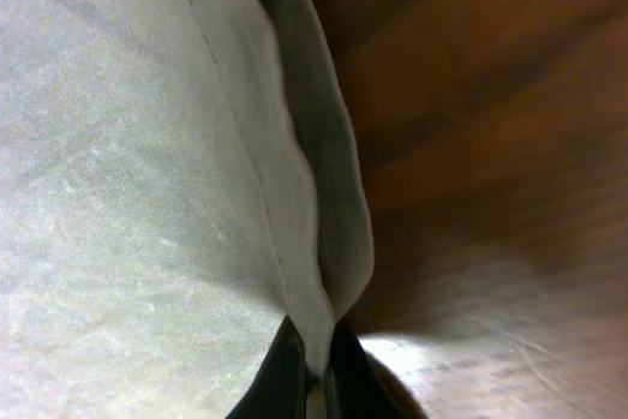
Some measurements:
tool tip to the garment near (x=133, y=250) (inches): 2
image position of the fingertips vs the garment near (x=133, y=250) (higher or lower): lower
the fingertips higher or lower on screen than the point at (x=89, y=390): higher
